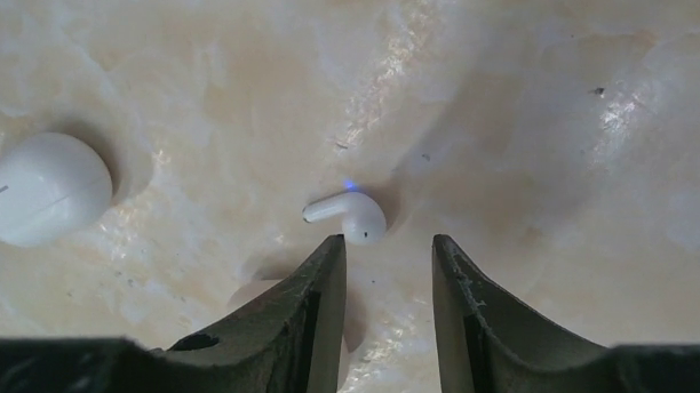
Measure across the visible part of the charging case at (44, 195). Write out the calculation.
Actual size ≈ 3.7 cm
Endpoints: (14, 149), (68, 232)
Apparent size = √((68 - 14)² + (232 - 149)²) = 99 px
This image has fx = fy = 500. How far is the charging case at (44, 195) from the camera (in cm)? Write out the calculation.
Distance = focal length × actual size / apparent size = 500 × 3.7 / 99 = 18.7 cm
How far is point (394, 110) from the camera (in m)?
0.158
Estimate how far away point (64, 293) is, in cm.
24.8
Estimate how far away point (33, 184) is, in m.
0.184
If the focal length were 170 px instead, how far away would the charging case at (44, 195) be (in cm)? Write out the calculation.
Distance = focal length × actual size / apparent size = 170 × 3.7 / 99 = 6.4 cm
